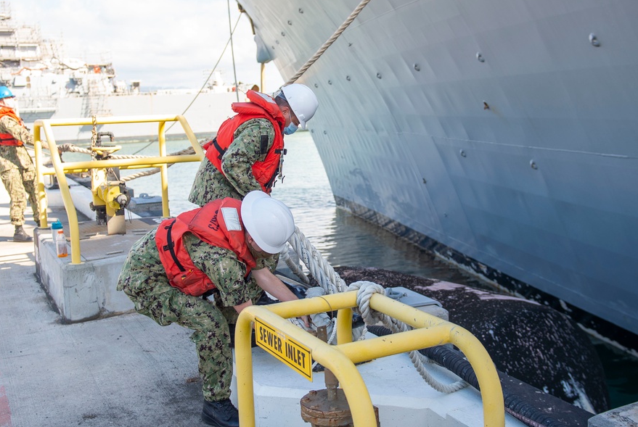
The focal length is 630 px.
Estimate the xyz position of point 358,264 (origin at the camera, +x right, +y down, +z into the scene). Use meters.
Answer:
(0.67, 0.87, 10.81)

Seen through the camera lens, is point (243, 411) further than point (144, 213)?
No

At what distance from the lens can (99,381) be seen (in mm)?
3657

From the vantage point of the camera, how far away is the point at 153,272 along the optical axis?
122 inches

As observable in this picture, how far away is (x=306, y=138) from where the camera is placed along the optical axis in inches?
2021

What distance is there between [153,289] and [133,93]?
4854cm

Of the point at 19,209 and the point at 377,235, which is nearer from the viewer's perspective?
the point at 19,209

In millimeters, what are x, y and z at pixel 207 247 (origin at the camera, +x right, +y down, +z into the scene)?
(-509, 156, 2895)

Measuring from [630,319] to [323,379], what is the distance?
3651 mm

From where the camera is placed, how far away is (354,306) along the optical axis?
86.8 inches

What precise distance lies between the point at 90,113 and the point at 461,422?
156 feet

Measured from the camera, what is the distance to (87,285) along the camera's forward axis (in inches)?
181

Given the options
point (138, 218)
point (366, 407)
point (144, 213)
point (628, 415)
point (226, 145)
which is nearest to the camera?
point (366, 407)

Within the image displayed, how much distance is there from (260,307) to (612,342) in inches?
201

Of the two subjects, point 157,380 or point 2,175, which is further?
point 2,175

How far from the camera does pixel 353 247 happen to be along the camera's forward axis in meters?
11.9

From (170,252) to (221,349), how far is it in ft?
1.78

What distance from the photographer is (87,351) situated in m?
4.09

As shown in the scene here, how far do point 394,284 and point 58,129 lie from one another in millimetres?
51441

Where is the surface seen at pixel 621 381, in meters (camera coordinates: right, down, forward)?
(2.76, 1.53, 5.78)

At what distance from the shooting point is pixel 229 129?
12.7ft

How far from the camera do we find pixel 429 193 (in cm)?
875

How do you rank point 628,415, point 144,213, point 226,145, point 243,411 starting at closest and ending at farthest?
point 243,411 < point 628,415 < point 226,145 < point 144,213
